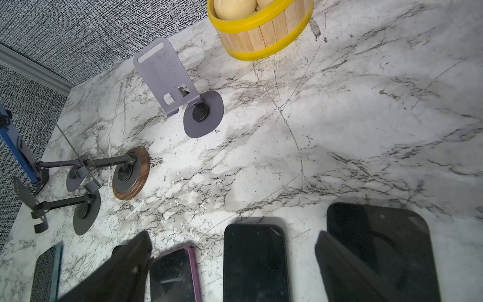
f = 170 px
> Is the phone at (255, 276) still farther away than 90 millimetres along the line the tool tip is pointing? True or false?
False
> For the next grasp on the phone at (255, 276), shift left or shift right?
Right
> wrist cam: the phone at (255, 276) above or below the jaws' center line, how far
105 millimetres down
